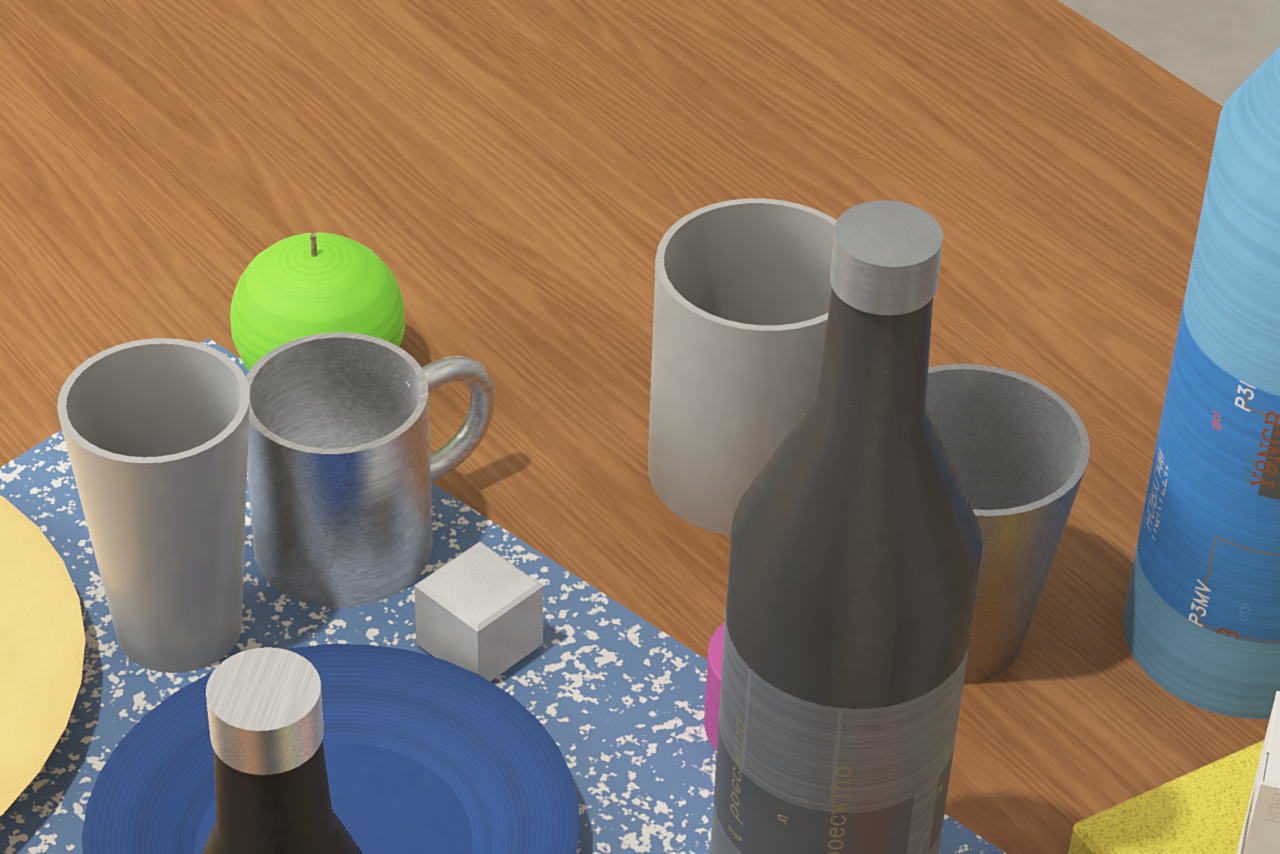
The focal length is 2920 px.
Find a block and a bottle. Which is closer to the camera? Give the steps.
Block: pixel (479, 612), depth ≈ 106.6 cm
Bottle: pixel (851, 582), depth ≈ 84.9 cm
Depths: 84.9 < 106.6
Answer: bottle
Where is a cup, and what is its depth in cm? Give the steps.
Pixel: (164, 503)
Edge pixels: (87, 525), (246, 484)
Apparent span = √((246 - 87)² + (525 - 484)²) = 164 px
Physical span ≈ 5.9 cm
Distance from the camera = focal length × physical span / apparent span = 2920 × 5.9 / 164 = 105.0 cm
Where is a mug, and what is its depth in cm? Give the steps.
Pixel: (359, 494)
Edge pixels: (371, 336), (371, 603)
Apparent span = 603 - 336 = 267 px
Physical span ≈ 10.2 cm
Distance from the camera = focal length × physical span / apparent span = 2920 × 10.2 / 267 = 111.6 cm
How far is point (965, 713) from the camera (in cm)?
108.2
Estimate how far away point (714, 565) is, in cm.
113.7
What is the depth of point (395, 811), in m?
1.033
